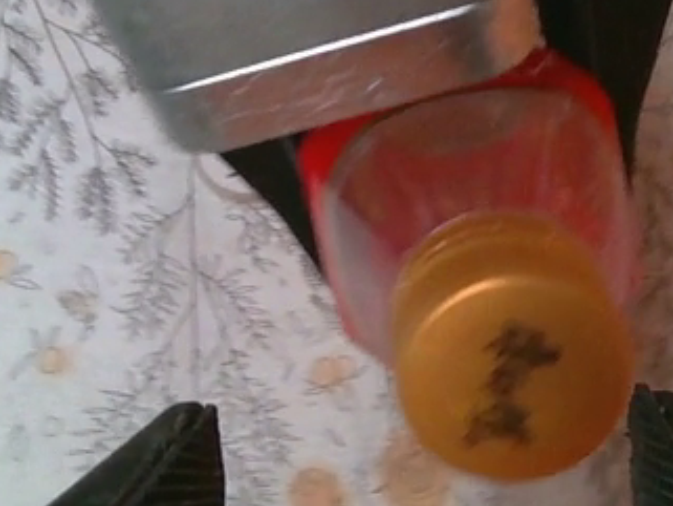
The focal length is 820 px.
Question: To centre the orange cap located at (x=510, y=374) in the photo, should the orange cap located at (x=510, y=374) be slid left or right, as seen from the camera?
Answer: Left.

Question: To drag the red bottle located at (x=468, y=175) toward the centre of the photo, which way should it be pulled, right or left?
Answer: Left.

Question: If you stood beside the camera facing the same way as the lens, which side is the orange cap located at (x=510, y=374) on, left or right?
Answer: Right.

Question: Taking the top-left corner as the origin, which would have the maximum y pixel coordinate, the orange cap located at (x=510, y=374) or the red bottle located at (x=468, y=175)?
Answer: The orange cap.

